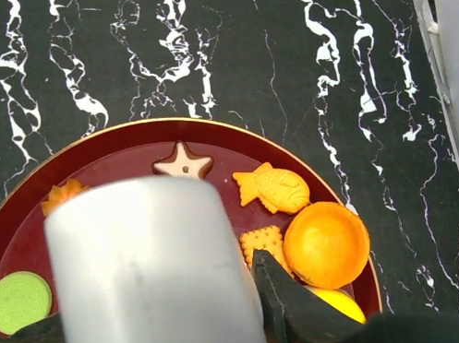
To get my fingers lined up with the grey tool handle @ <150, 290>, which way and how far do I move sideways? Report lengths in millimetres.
Left by 8 millimeters
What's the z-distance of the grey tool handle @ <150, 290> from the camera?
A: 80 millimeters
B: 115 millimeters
A
